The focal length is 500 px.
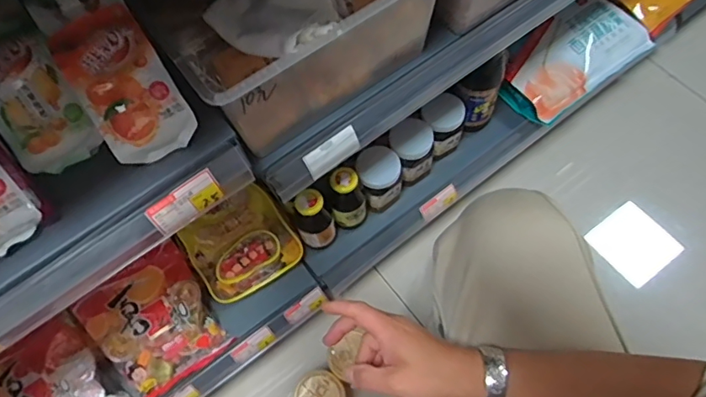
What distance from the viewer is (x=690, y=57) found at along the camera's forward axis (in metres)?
1.15

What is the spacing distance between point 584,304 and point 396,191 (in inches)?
16.18

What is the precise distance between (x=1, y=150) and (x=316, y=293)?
511 mm

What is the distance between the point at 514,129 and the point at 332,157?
450 mm

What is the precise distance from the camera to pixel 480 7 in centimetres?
63.3

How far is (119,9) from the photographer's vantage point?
468 millimetres

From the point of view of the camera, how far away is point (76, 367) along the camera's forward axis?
733 mm

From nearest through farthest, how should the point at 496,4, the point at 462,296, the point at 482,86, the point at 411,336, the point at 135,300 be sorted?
1. the point at 411,336
2. the point at 462,296
3. the point at 496,4
4. the point at 135,300
5. the point at 482,86

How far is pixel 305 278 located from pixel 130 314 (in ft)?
0.90

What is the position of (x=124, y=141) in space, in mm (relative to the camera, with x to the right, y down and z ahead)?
(-208, -52, 455)

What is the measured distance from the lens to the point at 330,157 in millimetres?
627

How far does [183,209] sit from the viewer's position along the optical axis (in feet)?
1.62

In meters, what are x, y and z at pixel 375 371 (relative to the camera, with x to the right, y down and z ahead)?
(0.020, 0.154, 0.448)

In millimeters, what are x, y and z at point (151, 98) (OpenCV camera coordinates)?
(-185, -92, 461)

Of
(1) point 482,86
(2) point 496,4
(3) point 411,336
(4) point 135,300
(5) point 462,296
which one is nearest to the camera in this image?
(3) point 411,336

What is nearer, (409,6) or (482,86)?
(409,6)

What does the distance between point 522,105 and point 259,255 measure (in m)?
0.55

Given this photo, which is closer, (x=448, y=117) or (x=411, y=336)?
(x=411, y=336)

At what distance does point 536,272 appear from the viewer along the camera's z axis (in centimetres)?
50.1

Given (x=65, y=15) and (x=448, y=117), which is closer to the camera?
(x=65, y=15)

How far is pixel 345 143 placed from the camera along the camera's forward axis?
629 millimetres

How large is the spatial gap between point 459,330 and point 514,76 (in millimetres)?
585

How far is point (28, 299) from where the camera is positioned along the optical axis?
470mm
